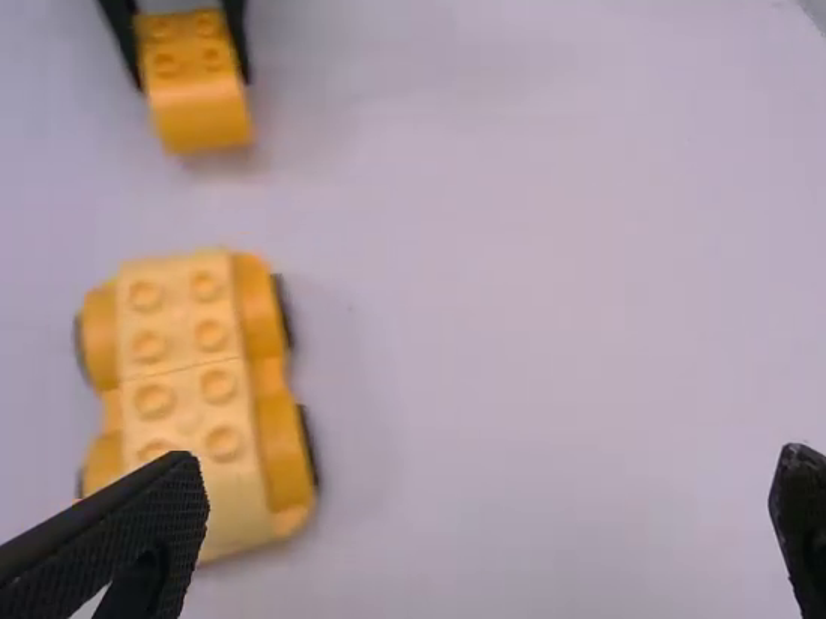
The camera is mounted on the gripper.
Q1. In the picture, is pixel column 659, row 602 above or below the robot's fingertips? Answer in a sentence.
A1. In the picture, pixel column 659, row 602 is below the robot's fingertips.

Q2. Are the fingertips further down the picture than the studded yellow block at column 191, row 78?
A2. Yes.

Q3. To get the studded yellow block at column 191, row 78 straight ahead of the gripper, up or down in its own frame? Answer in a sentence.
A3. To aim directly at the studded yellow block at column 191, row 78, the end effector must shift, in its own frame, up.

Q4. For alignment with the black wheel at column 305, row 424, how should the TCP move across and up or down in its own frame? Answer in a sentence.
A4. To center the black wheel at column 305, row 424 on the tool axis, the gripper moves 0.058 metres to the left and 0.056 metres down.

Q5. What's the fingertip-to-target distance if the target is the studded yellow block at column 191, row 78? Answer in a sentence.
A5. Measured at the fingertips, my distance to the studded yellow block at column 191, row 78 is 0.193 metres.

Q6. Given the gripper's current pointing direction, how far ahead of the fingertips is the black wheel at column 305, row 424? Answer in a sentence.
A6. The approach-axis offset between the TCP and the black wheel at column 305, row 424 is 0.078 metres.

